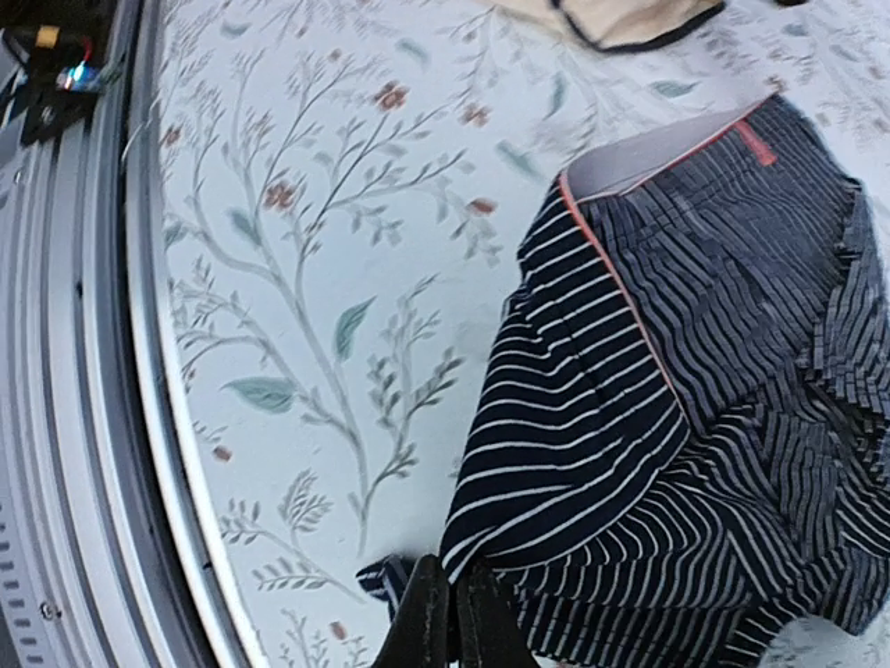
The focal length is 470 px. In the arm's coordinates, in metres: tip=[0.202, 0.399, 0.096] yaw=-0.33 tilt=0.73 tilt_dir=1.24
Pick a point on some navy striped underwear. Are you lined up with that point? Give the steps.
Navy striped underwear: pixel (672, 490)
Where the gripper would land if it went straight down: (455, 526)
Offset right in the picture: about 0.090 m
Offset up in the picture: about 0.008 m
Picture right, in the arm's axes = (cos(yaw), sin(yaw)) = (cos(-0.33), sin(-0.33)) = (0.946, -0.324)
Picture up, in the arm's axes = (-sin(yaw), cos(yaw)) = (0.324, 0.946)
Move = offset right * picture right + offset up * picture up = 0.090 * (0.946, -0.324) + 0.008 * (0.324, 0.946) = (0.088, -0.022) m
Target = tip + move = (0.202, 0.399) + (0.088, -0.022) = (0.290, 0.377) m
Distance to move = sqrt(0.088^2 + (-0.022)^2) = 0.091 m
Lined up (within 0.02 m)? 0.091 >= 0.02, so no
